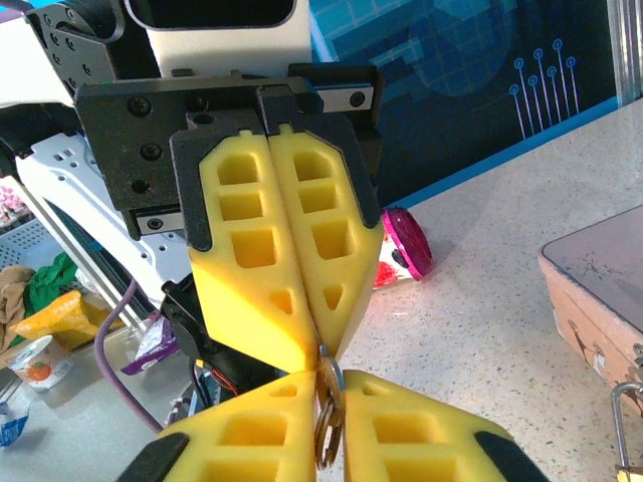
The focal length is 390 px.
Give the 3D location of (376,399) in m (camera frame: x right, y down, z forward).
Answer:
(0.010, 0.029, 0.075)

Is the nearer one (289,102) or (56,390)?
(289,102)

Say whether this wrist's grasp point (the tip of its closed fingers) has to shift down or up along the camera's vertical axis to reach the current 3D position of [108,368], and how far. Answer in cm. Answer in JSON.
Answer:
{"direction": "down", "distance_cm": 6.4}

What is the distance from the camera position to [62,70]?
229 mm

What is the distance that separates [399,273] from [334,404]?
0.405 metres

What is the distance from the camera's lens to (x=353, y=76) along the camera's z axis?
0.474 feet

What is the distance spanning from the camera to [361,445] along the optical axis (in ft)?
0.197

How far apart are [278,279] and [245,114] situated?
5.5 centimetres

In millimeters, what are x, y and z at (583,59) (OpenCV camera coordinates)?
(467, -333, 698)

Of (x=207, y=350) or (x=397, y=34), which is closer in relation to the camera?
(x=207, y=350)

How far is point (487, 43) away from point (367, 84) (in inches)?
25.51

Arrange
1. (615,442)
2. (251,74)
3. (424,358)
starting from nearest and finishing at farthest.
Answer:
(251,74) < (615,442) < (424,358)

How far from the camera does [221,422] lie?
6.8cm

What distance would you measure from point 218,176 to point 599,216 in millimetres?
491

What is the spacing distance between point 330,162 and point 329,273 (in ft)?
0.110

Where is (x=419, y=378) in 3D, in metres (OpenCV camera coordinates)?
(0.090, 0.124, 0.365)

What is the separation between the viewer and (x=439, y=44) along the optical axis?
0.655 metres

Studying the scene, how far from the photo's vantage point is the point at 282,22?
0.117 metres

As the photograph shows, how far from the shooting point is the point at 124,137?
4.68 inches

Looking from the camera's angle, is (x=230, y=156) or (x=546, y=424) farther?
(x=546, y=424)

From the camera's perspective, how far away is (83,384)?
62.8 cm

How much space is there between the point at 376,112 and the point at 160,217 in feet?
0.306

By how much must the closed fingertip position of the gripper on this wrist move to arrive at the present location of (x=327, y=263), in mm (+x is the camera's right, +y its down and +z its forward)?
(0, -30, 4)

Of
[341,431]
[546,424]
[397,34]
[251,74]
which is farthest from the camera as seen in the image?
[397,34]

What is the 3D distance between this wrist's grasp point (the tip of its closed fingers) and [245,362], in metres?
0.349

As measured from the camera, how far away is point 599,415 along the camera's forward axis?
27.2cm

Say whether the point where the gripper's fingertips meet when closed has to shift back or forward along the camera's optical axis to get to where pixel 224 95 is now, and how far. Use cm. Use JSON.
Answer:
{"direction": "forward", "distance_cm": 2.6}
